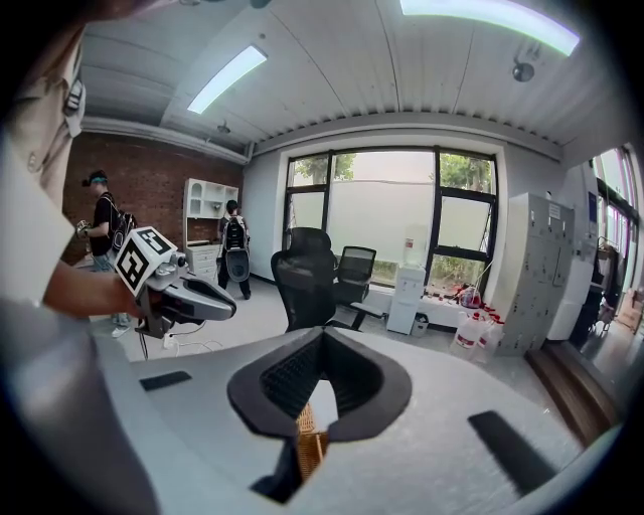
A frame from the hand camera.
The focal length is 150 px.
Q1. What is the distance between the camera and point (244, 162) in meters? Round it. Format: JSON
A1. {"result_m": 2.8}

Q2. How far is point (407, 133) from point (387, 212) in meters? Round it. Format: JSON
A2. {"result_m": 1.2}

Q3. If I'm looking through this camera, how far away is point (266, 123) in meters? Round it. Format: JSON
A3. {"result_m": 2.0}

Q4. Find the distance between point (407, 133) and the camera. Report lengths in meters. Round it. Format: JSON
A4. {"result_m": 1.6}

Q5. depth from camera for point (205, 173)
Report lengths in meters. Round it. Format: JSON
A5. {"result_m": 2.3}

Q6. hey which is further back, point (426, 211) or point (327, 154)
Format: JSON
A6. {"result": "point (327, 154)"}

